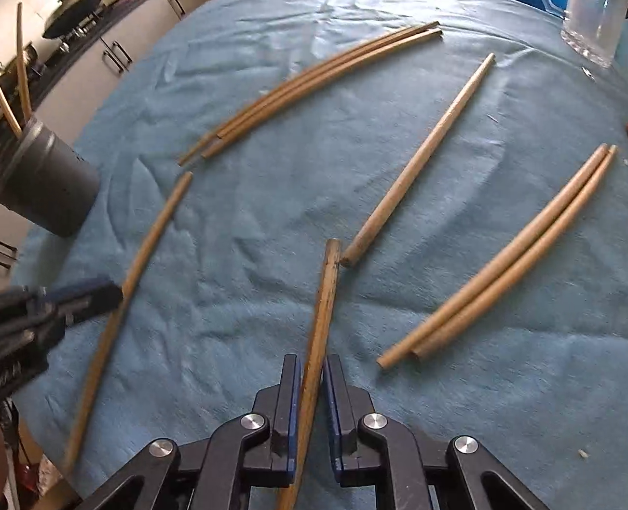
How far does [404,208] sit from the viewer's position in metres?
0.145

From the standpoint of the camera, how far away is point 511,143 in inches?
5.83

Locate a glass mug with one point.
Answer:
(595, 6)

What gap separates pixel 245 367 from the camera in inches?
5.13

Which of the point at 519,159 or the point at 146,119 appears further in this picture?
the point at 146,119

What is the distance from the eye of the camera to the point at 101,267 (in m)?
0.177

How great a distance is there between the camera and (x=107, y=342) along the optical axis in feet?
0.486

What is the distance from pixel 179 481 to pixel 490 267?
146mm

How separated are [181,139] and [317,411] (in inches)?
8.36

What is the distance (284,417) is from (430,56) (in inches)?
10.41

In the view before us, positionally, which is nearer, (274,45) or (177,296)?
(177,296)

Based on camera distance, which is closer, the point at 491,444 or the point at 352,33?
the point at 491,444

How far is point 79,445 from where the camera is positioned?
124mm

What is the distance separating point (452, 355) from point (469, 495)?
78mm

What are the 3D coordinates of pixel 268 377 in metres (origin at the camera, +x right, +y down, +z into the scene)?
(-0.021, 0.056, 0.126)

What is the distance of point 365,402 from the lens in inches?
3.26

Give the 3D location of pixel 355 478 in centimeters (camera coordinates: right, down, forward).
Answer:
(1.1, 5.6, 5.9)

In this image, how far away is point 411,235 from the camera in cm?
13.9
